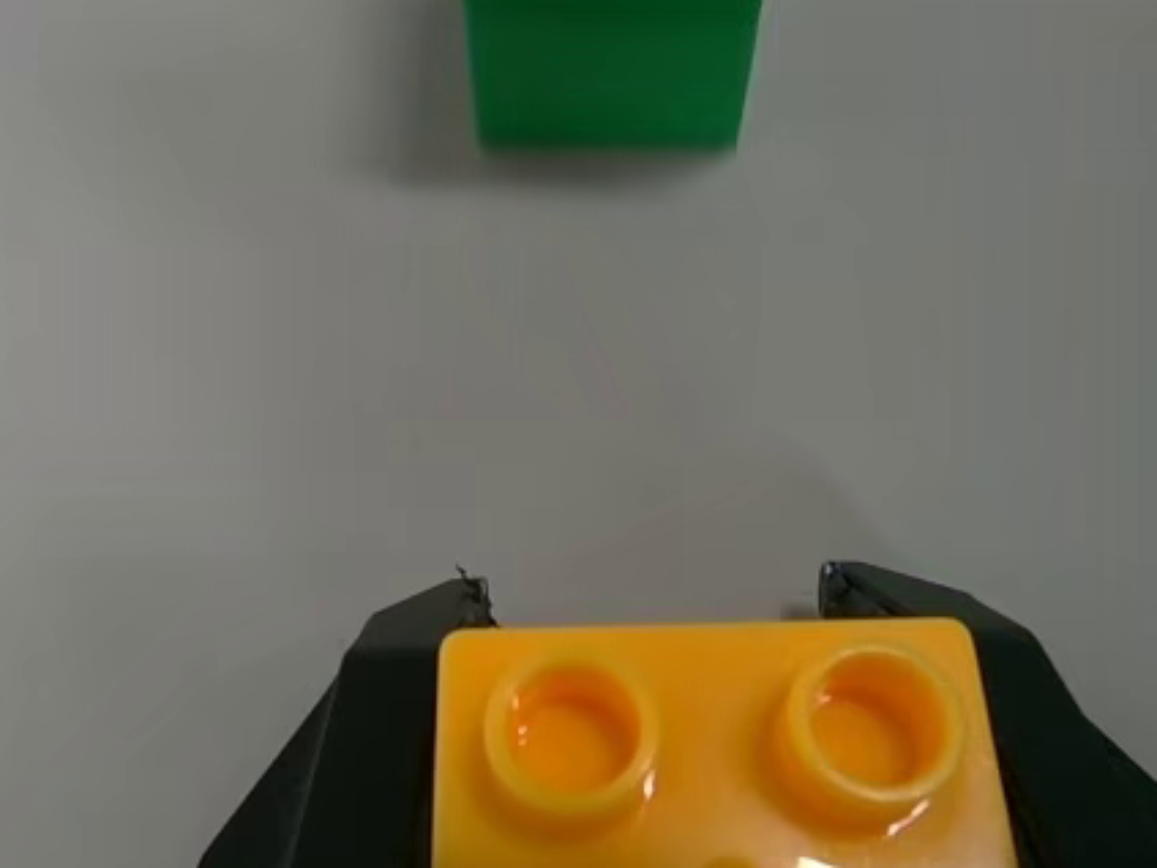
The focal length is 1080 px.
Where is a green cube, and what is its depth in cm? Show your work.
Pixel: (612, 6)
Edges: (467, 21), (757, 21)
Size in pixels = 757 - 467 = 290 px
Actual size ≈ 2.8 cm
Depth = focal length × actual size / size in pixels = 1080 × 2.8 / 290 = 10.4 cm
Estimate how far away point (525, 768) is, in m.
0.065
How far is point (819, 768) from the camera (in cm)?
6.2
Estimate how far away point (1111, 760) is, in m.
0.072
